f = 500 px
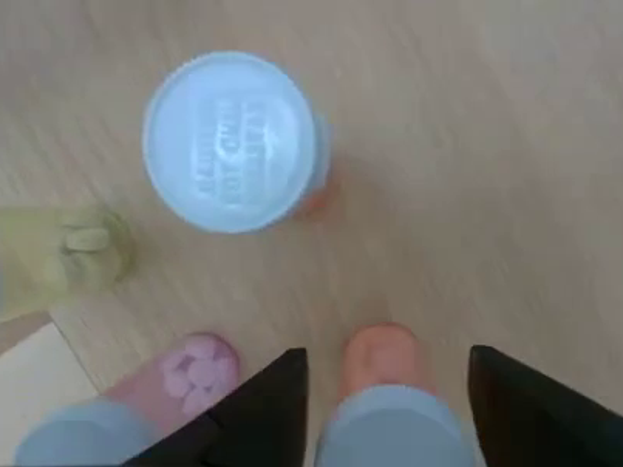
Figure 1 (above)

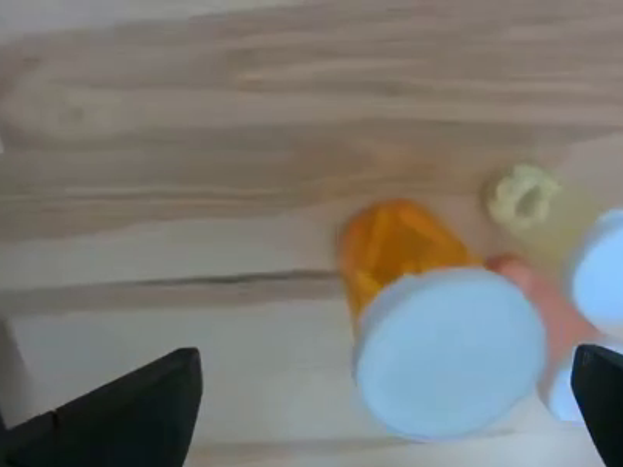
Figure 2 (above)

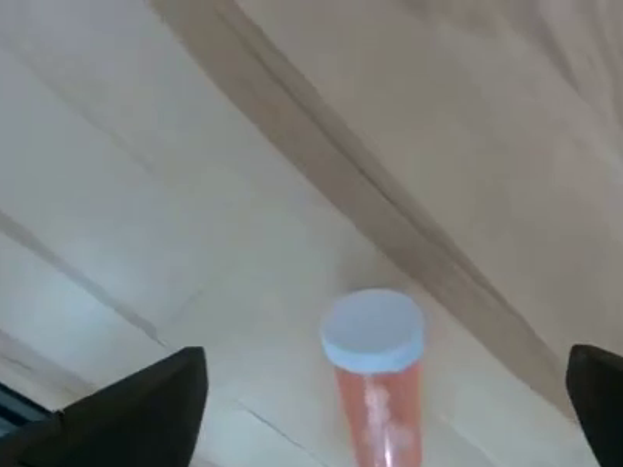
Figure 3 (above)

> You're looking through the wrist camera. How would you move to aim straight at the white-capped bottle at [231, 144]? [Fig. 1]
2.5 centimeters to the left / 5.0 centimeters up
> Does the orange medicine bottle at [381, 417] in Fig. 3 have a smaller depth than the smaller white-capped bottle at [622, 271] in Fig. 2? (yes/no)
no
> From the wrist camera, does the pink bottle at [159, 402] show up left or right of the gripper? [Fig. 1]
left
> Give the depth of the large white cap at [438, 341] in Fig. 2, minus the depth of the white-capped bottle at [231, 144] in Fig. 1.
4.0 centimeters
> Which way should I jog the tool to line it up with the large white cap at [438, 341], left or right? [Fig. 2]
right
